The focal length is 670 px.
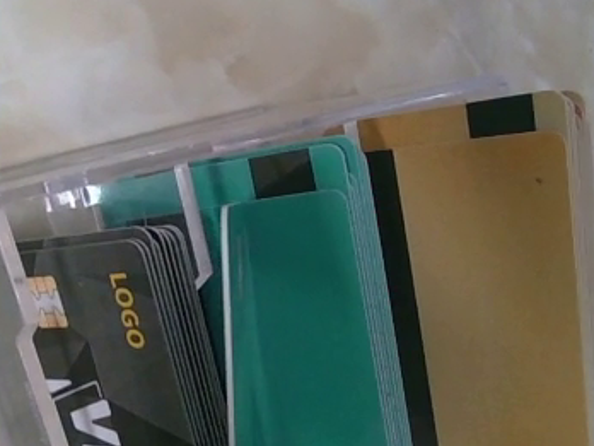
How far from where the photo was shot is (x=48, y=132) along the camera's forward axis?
157mm

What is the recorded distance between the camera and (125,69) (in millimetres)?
165

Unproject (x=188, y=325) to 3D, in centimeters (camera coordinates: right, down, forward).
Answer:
(-2.0, 1.9, 12.1)

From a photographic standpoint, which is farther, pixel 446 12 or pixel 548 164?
pixel 446 12

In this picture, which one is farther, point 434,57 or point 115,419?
point 434,57

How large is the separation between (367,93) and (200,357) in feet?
0.35

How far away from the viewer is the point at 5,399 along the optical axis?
0.16 metres

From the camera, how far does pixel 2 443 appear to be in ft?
0.51

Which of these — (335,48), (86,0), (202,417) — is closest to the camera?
(202,417)

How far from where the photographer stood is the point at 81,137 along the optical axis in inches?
6.34

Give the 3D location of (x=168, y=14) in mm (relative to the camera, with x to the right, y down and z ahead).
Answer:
(-32, -51, 170)

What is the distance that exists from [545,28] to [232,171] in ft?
0.51

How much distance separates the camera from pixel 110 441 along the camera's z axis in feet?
0.42

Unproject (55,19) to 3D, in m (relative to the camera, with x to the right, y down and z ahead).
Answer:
(-0.056, -0.047, 0.156)

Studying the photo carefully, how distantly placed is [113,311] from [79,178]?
50mm

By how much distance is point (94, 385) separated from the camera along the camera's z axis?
4.98 inches

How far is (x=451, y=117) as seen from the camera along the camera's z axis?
13.5cm

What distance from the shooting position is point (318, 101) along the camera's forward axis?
0.633ft

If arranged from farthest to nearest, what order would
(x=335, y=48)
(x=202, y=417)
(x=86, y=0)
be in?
(x=335, y=48), (x=86, y=0), (x=202, y=417)

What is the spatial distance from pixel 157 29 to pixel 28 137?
1.65 inches

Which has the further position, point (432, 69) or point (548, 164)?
point (432, 69)

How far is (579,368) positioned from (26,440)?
128mm
